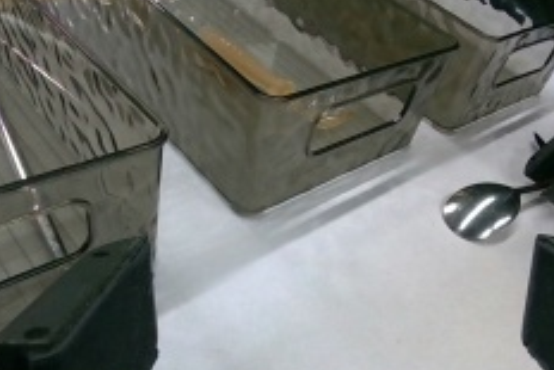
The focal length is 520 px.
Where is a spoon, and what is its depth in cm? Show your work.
Location: (481, 206)
Edges: (482, 185), (510, 224)
Size in pixels = sqrt((510 - 482)^2 + (224 - 185)^2) = 48 px
Actual size: about 3.0 cm
Depth = focal length * actual size / size in pixels = 520 * 3.0 / 48 = 32.5 cm
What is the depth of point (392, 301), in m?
0.265
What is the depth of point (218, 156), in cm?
27.3
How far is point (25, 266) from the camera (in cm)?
22.9
